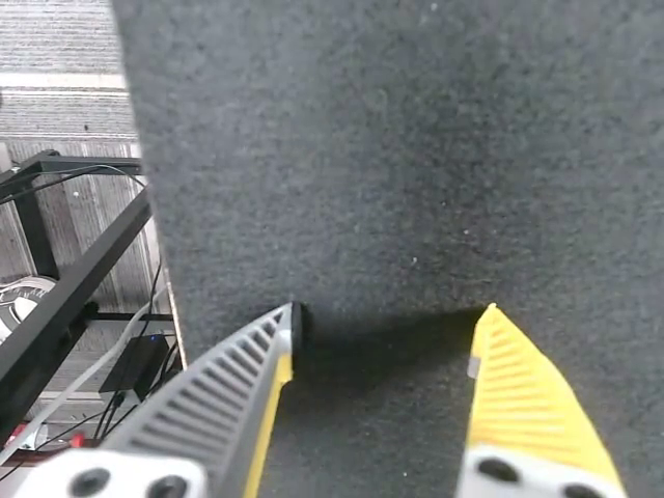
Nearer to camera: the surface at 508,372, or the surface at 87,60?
It's the surface at 508,372.

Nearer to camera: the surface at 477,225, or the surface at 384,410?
It's the surface at 477,225.

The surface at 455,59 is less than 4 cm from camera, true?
no

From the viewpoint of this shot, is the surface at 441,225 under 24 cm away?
yes

